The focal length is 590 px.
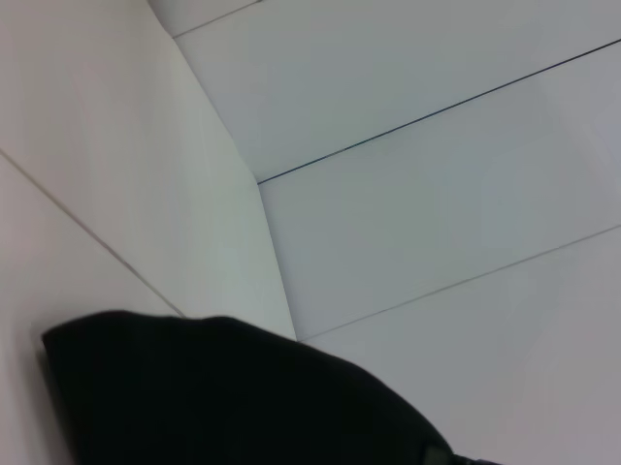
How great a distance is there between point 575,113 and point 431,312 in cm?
48.2

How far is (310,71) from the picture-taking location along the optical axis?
1069mm

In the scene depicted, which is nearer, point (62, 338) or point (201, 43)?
point (62, 338)

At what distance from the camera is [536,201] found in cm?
105.3

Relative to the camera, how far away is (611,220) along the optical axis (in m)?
1.002

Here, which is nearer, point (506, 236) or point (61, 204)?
point (61, 204)

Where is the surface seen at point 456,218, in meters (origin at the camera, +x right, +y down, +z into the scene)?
(0.279, -0.033, 1.082)

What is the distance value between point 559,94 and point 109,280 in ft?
3.319

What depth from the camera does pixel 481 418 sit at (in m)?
0.898

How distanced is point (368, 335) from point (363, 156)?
0.392 meters

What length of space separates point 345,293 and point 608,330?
16.70 inches

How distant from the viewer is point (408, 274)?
1054 millimetres

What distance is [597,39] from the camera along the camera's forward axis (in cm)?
116.2

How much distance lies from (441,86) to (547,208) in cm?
31.9

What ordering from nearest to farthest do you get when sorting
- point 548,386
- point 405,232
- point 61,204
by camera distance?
point 61,204
point 548,386
point 405,232

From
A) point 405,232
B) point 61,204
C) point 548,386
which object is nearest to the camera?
point 61,204

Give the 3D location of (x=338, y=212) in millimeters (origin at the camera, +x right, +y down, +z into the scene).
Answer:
(68, -47, 1171)

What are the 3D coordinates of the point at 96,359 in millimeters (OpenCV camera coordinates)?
(-117, 70, 335)

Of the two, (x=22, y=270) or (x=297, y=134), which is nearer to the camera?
(x=22, y=270)

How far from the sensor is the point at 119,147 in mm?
555

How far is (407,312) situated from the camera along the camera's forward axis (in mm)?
1019

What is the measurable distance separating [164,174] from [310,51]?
19.21 inches

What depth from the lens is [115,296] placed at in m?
0.434
